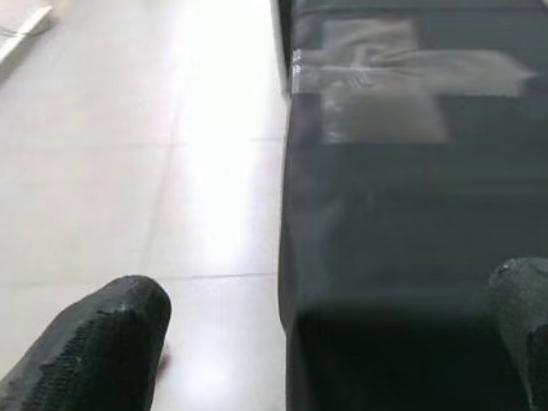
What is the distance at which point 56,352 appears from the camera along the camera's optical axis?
0.236ft

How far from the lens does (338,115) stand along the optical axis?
0.296m

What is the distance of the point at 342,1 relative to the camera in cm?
42.7

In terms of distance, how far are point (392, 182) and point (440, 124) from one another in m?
0.059

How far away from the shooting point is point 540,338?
0.252 feet

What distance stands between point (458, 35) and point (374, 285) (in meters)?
0.239

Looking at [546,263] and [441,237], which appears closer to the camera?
[546,263]

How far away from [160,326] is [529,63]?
0.311m

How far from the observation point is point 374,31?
380mm

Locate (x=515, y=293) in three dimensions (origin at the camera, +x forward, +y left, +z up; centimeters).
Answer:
(8.6, -4.1, -1.5)

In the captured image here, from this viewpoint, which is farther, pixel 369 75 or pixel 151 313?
pixel 369 75

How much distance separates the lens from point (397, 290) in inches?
7.67

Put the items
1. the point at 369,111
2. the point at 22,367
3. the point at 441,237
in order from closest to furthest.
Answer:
the point at 22,367
the point at 441,237
the point at 369,111

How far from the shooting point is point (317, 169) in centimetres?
25.8

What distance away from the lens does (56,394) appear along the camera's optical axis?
0.214ft

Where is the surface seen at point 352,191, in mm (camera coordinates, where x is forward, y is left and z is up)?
(244, -36, 6)

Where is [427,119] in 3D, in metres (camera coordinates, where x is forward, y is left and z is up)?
(0.287, -0.084, 0.047)

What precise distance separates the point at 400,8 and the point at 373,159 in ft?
0.662

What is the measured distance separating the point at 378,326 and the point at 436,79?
18.7 cm

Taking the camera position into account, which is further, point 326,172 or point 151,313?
point 326,172

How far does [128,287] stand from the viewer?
0.306ft

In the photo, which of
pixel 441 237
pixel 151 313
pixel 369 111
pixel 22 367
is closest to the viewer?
pixel 22 367

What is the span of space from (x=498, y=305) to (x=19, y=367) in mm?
77
